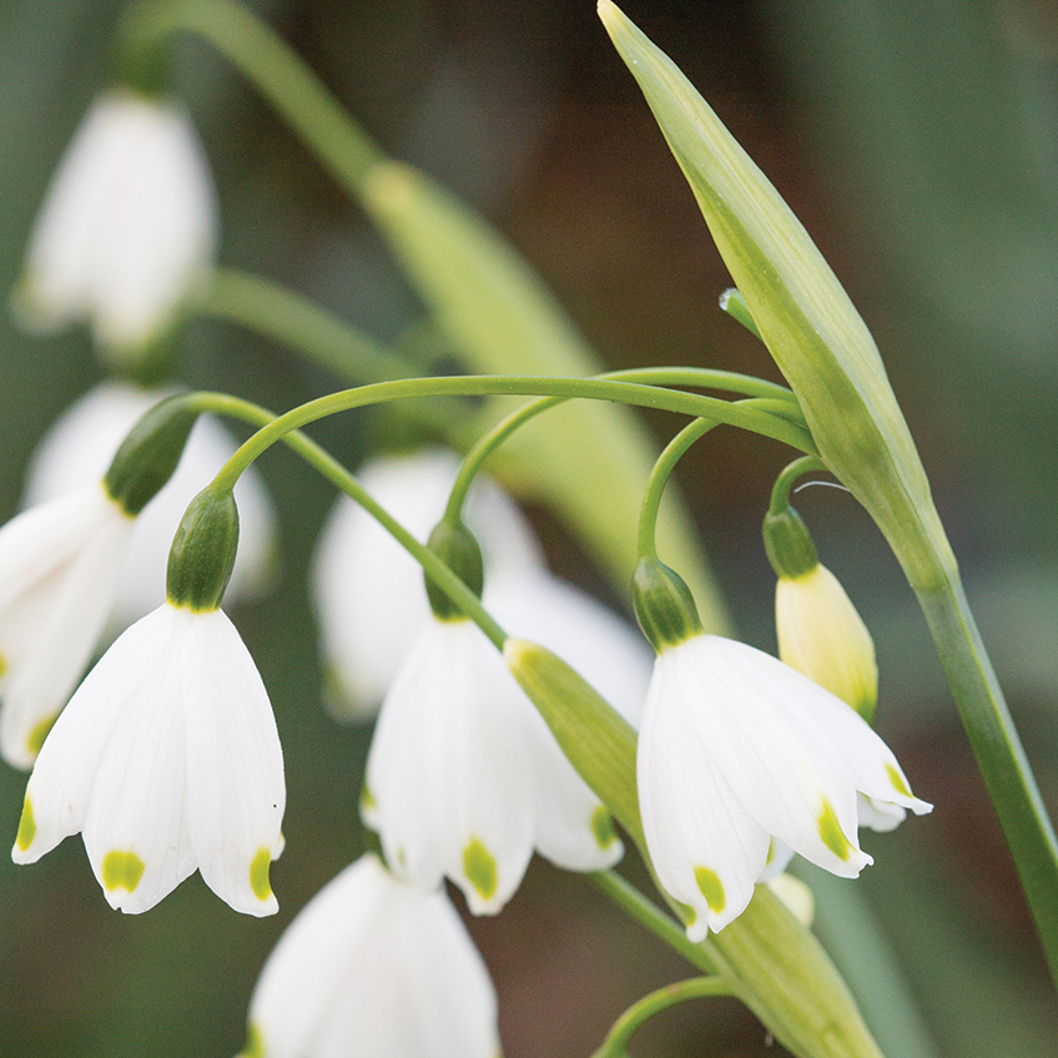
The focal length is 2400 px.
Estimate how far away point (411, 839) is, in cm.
14.9
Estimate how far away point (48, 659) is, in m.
0.16
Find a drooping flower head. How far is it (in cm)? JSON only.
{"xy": [745, 762], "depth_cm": 13.3}
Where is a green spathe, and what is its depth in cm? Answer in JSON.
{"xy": [799, 312], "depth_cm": 13.3}
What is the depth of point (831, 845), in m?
0.13
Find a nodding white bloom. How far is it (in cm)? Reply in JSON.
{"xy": [166, 767], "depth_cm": 13.6}
